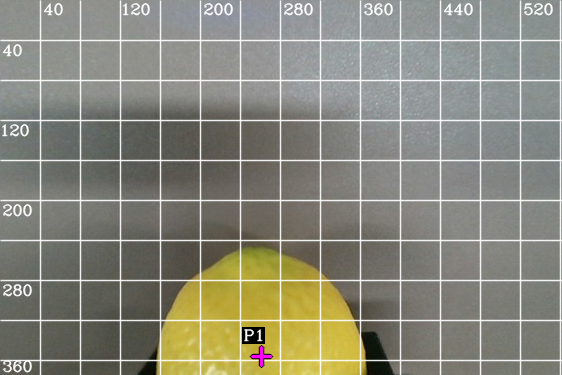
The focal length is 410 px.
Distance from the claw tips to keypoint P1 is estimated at 70 mm.
